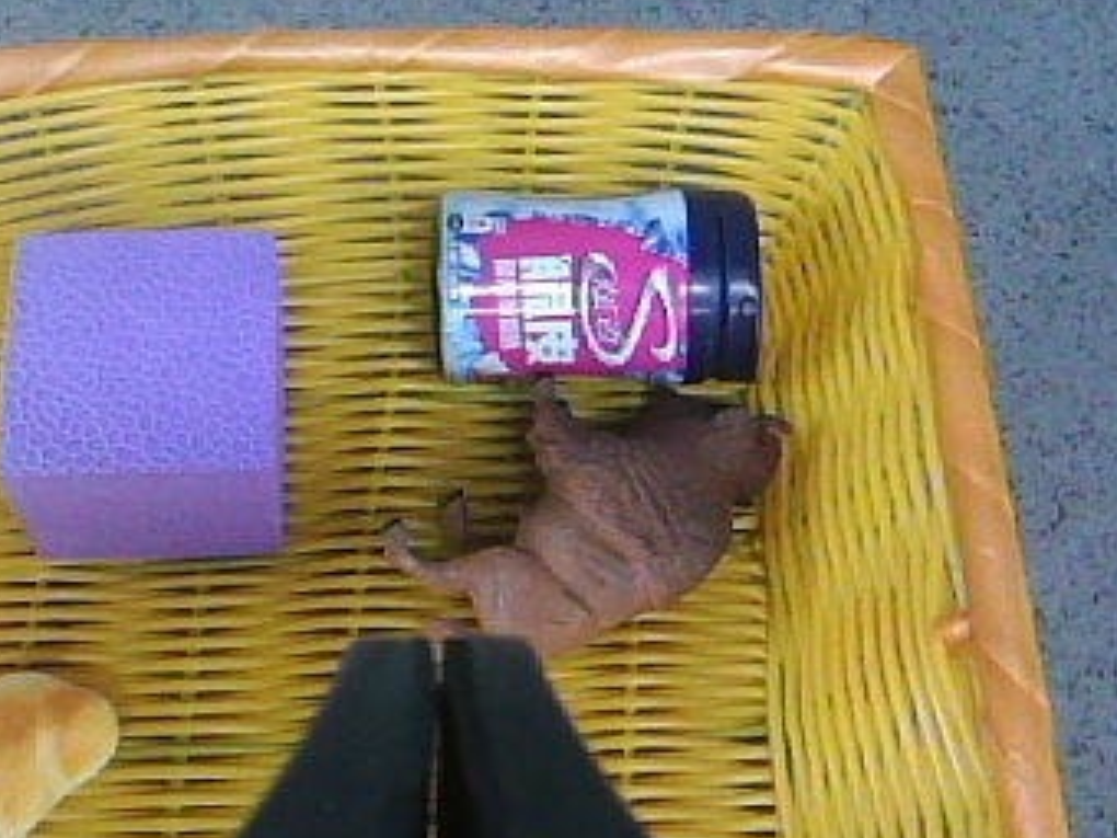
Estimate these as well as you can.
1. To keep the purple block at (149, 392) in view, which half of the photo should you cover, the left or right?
right
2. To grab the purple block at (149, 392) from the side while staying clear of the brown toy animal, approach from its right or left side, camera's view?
left
